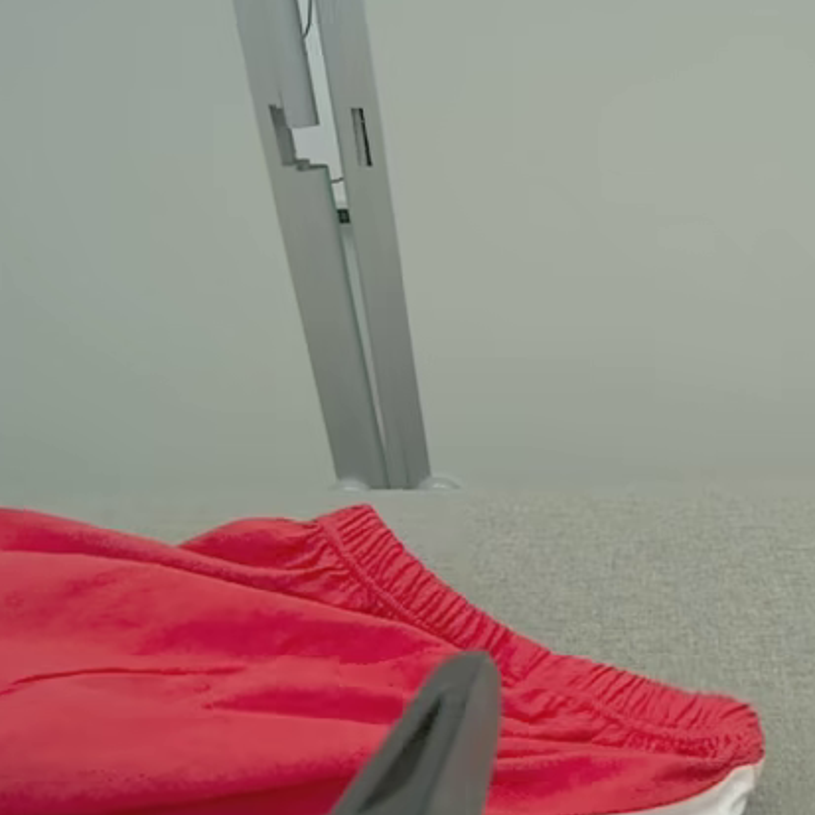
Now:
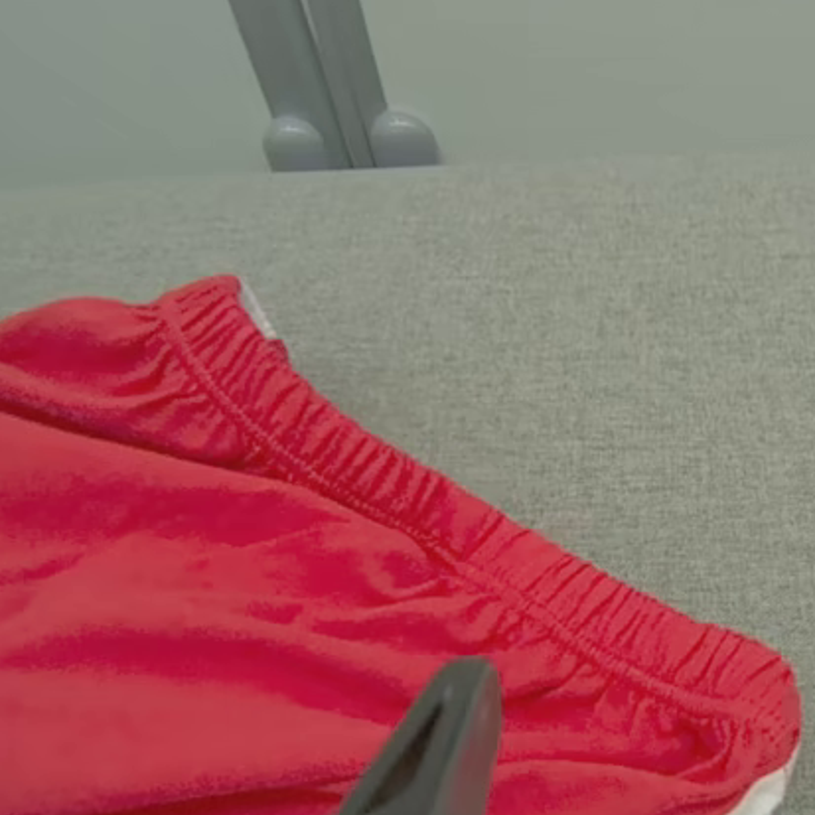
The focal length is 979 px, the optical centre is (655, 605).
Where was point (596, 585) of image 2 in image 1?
[619, 677]
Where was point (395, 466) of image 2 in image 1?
[476, 618]
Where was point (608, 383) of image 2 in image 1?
[617, 594]
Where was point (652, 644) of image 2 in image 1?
[659, 708]
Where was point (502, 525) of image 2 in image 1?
[550, 655]
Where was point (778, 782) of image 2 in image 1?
[748, 774]
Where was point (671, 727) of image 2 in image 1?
[674, 751]
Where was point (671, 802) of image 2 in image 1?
[675, 772]
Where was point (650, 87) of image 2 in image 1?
[635, 463]
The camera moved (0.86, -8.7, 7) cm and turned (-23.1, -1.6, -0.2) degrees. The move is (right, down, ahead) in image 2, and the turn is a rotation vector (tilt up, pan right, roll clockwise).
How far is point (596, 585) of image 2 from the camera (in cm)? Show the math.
Match in image 1: (619, 677)
Lens distortion: small
Corrected for the turn = (619, 677) rotated by (23.1, 1.6, 0.2) degrees = (646, 270)
Shift in y = 270 - 585 = -315 px
Pixels from centre = 270 - 605 = -335 px
Depth = (focal length * move down - pixels from centre * move ahead) / shift = (979 * (-8.7) - (-335) * 7) / (-315) = (-8517.3 - (-2345)) / (-315) = -6172.3 / (-315) = 19.6 cm
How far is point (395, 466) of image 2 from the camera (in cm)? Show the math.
Match in image 1: (476, 618)
Lens distortion: small
Corrected for the turn = (476, 618) rotated by (23.1, 1.6, 0.2) degrees = (492, 203)
Shift in y = 203 - 466 = -263 px
Pixels from centre = 203 - 605 = -402 px
Depth = (focal length * move down - pixels from centre * move ahead) / shift = (979 * (-8.7) - (-402) * 7) / (-263) = (-8517.3 - (-2814)) / (-263) = -5703.3 / (-263) = 21.7 cm
